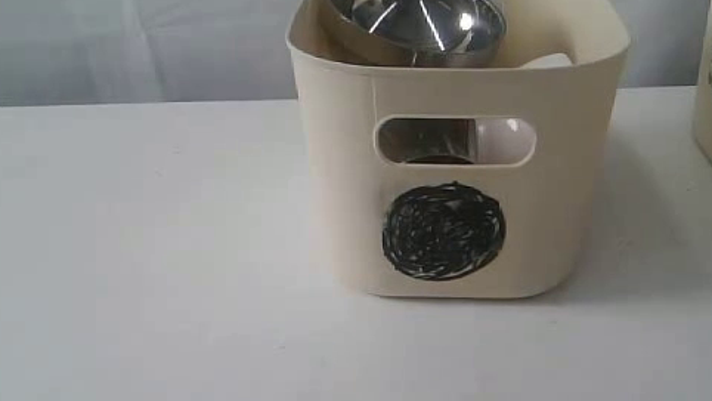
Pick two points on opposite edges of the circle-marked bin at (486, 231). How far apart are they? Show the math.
Actual span ~ 14.8 cm
Opposite edges: (306, 132), (606, 132)
Span in the image = 606 - 306 = 300 px
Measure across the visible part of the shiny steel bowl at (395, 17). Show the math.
Actual span ~ 11.9 cm
Opposite edges: (320, 13), (503, 19)
Span in the image = sqrt((503 - 320)**2 + (19 - 13)**2) = 183 px
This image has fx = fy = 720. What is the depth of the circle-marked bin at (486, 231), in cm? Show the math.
Distance = focal length * actual span / span in the image = 720 * 14.8 / 300 = 35.5 cm
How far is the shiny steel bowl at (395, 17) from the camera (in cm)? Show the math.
Distance = focal length * actual span / span in the image = 720 * 11.9 / 183 = 46.8 cm
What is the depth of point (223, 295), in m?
0.435
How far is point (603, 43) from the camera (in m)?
0.399
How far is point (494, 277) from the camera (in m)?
0.402
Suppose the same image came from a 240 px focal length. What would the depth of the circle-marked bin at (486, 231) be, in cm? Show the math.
Distance = focal length * actual span / span in the image = 240 * 14.8 / 300 = 11.8 cm
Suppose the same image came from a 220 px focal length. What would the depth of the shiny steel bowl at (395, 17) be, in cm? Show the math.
Distance = focal length * actual span / span in the image = 220 * 11.9 / 183 = 14.3 cm
